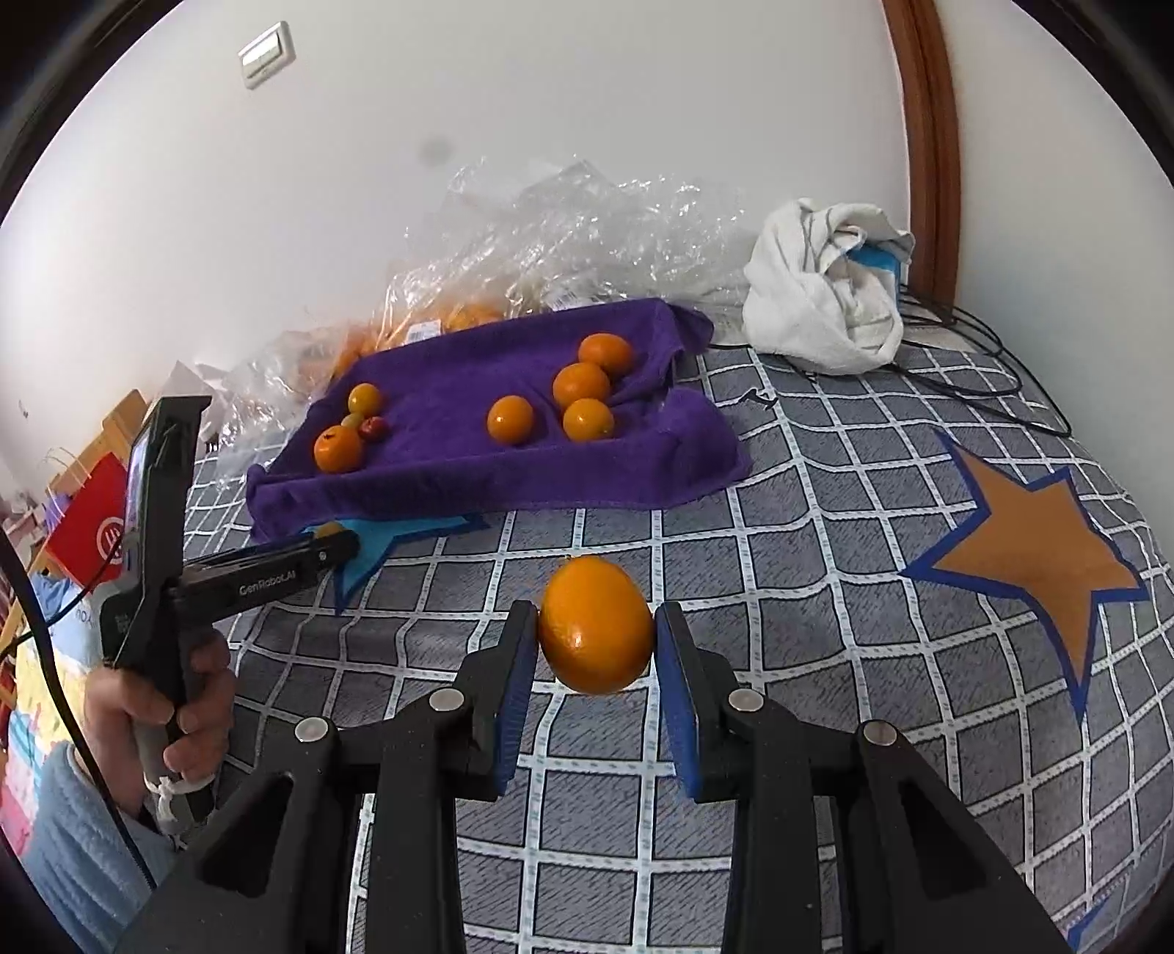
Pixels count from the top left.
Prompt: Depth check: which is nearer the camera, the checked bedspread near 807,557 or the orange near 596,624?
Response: The orange.

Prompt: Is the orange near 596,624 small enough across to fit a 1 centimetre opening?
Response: No.

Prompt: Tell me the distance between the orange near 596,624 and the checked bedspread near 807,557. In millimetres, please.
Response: About 133 millimetres.

